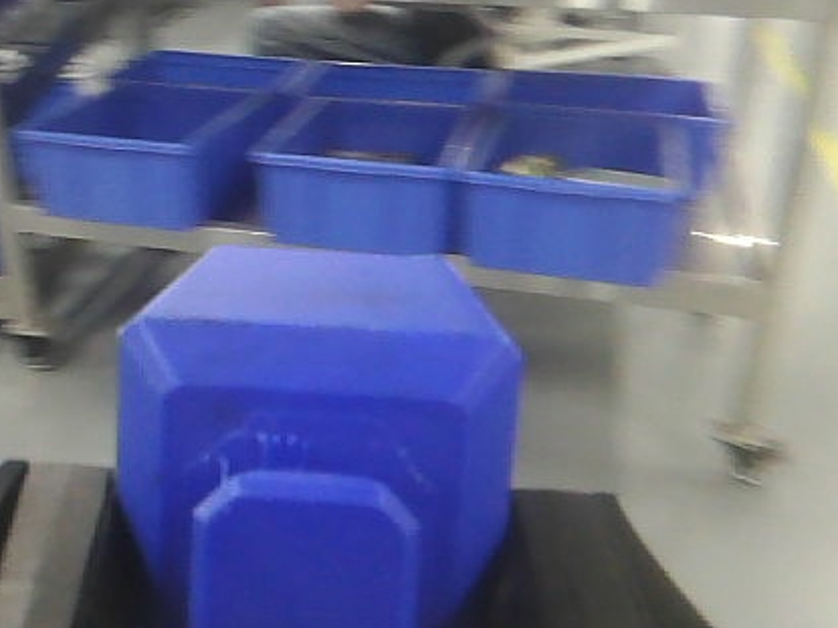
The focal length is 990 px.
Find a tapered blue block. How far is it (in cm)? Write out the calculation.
Pixel: (320, 419)
Edges: (118, 458), (509, 482)
Span in the image = √((509 − 118)² + (482 − 458)²) = 392 px
Real span ≈ 4.2 cm
Depth = focal length × real span ÷ span in the image = 990 × 4.2 ÷ 392 = 10.6 cm
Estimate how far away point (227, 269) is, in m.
0.13
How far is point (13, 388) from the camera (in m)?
2.07
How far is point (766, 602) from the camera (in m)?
1.53
